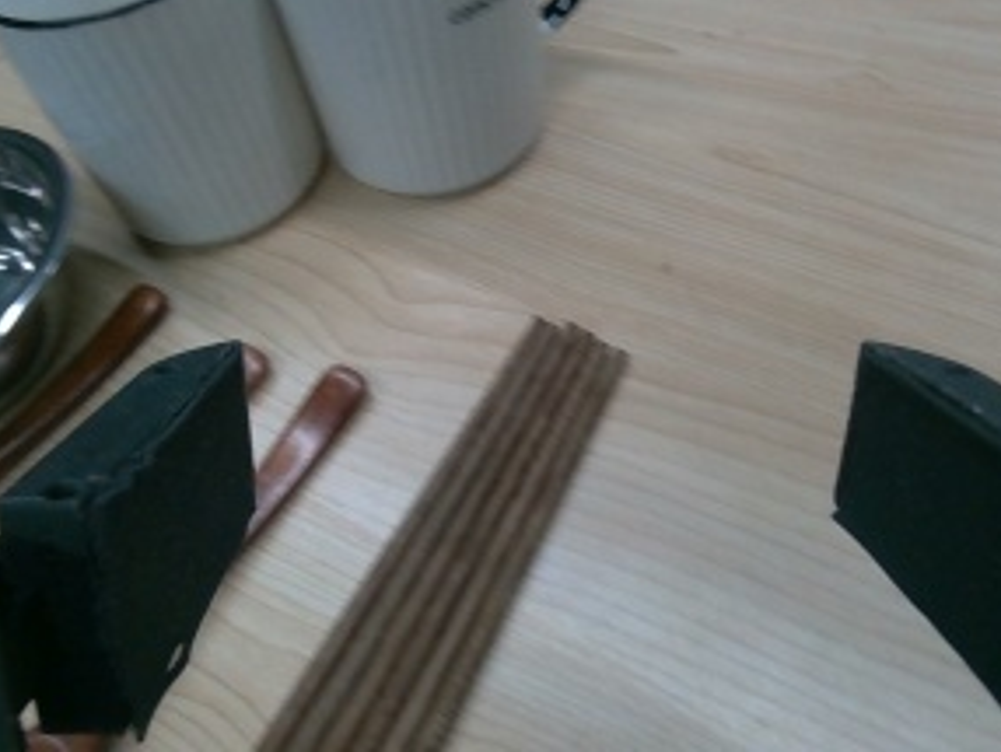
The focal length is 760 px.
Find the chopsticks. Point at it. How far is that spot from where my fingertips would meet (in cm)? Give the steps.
Where the fingertips would meet: pixel (537, 376), depth ≈ 11.2 cm
Chopsticks: pixel (474, 526), depth ≈ 20.1 cm
Forward = object depth − fingertip depth = 20.1 − 11.2 = 8.9 cm
Right of the fingertips ≈ -1.0 cm
Down from the fingertips ≈ 4.5 cm
Straight-line distance = √(forward² + right² + down²) = √(8.9² + (-1.0)² + 4.5²) = 10.0 cm
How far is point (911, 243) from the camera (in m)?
0.241
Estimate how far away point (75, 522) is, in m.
0.062
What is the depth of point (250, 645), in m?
0.194
